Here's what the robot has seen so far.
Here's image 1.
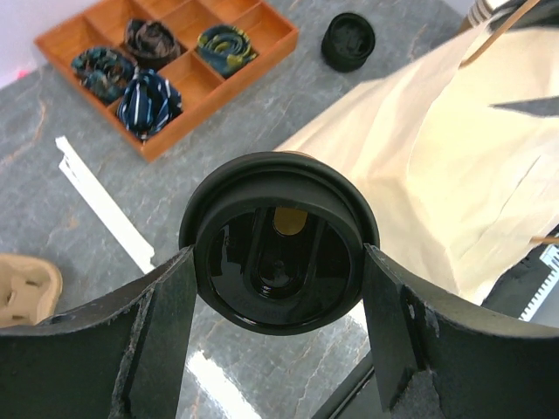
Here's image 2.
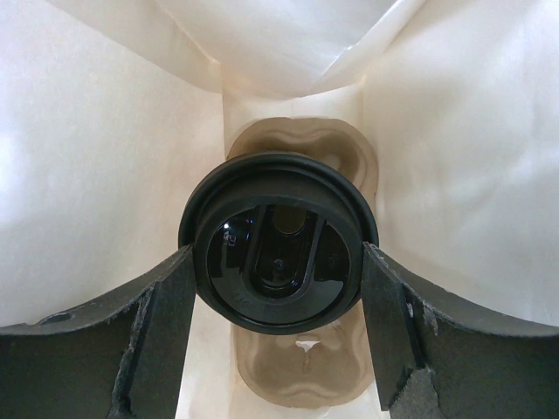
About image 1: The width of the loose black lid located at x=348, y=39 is 8.7cm.
